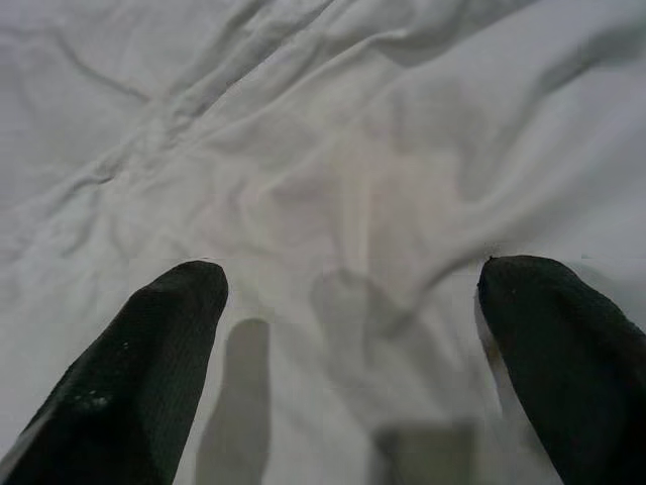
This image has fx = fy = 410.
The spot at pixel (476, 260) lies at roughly 11.2 cm from the camera.
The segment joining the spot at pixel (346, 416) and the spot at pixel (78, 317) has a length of 13.2 cm.
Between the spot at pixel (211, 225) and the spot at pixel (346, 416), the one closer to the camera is the spot at pixel (346, 416).
